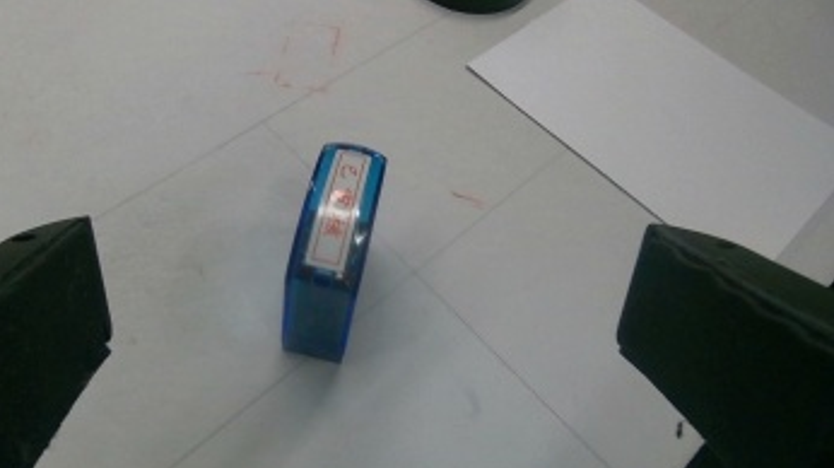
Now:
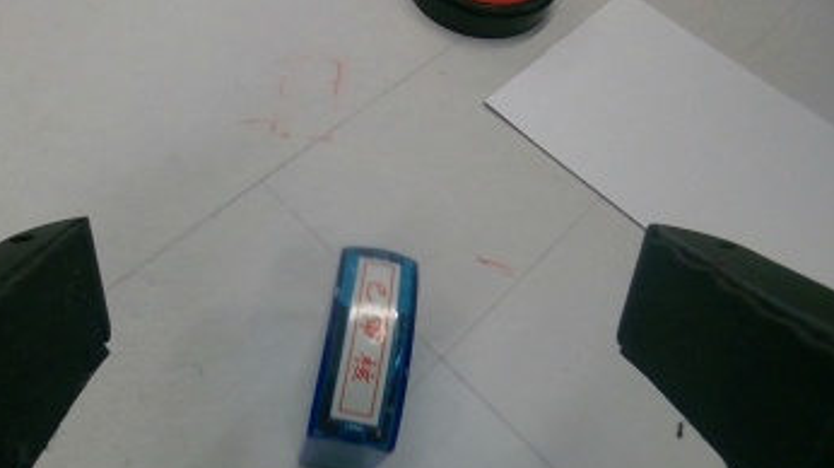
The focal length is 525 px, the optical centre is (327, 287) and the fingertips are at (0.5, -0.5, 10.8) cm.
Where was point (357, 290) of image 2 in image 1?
[333, 171]
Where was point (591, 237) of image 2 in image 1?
[557, 180]
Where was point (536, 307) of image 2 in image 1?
[502, 235]
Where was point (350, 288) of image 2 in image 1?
[327, 172]
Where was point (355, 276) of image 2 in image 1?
[332, 163]
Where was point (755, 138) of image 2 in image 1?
[714, 107]
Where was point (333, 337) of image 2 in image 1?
[310, 206]
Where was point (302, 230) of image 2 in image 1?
[296, 162]
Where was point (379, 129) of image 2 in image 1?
[370, 83]
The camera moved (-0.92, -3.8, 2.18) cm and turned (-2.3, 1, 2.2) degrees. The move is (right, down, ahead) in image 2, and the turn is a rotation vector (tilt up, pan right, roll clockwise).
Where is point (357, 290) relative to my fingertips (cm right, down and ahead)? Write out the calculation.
Same point in image 1: (333, 171)
Lens distortion: small
With the camera's turn undone = (333, 171) rotated by (2.3, -1, -2.2) degrees = (319, 149)
Disparity in y = 149 - 290 = -141 px
Pixels from centre = 149 - 287 = -138 px
Depth = (focal length × move down - pixels from centre × move ahead) / disparity = (525 × (-3.8) - (-138) × 2.18) / (-141) = (-1995 - (-300.84)) / (-141) = -1694.16 / (-141) = 12.0 cm
Right of the camera = (x - centre x) × depth / focal length = (357 - 327) × 12.0 / 525 = 0.7 cm
Down from the camera = (y - centre y) × depth / focal length = (290 - 287) × 12.0 / 525 = 0.1 cm
Offset = (right, down, depth) - fingertips = (0.7, 0.1, 12.0) - (0.5, -0.5, 10.8) = (0.2, 0.6, 1.2) cm
If I closed now, would that point be between the fingertips? maybe
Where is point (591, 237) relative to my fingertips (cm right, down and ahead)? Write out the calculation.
Same point in image 1: (557, 180)
Lens distortion: small
With the camera's turn undone = (557, 180) rotated by (2.3, -1, -2.2) degrees = (544, 150)
Disparity in y = 150 - 237 = -87 px
Pixels from centre = 150 - 287 = -137 px
Depth = (focal length × move down - pixels from centre × move ahead) / disparity = (525 × (-3.8) - (-137) × 2.18) / (-87) = (-1995 - (-298.66)) / (-87) = -1696.34 / (-87) = 19.5 cm
Right of the camera = (x - centre x) × depth / focal length = (591 - 327) × 19.5 / 525 = 9.8 cm
Down from the camera = (y - centre y) × depth / focal length = (237 - 287) × 19.5 / 525 = -1.9 cm
Offset = (right, down, depth) - fingertips = (9.8, -1.9, 19.5) - (0.5, -0.5, 10.8) = (9.3, -1.4, 8.7) cm
If I closed now, would that point be between the fingertips? no
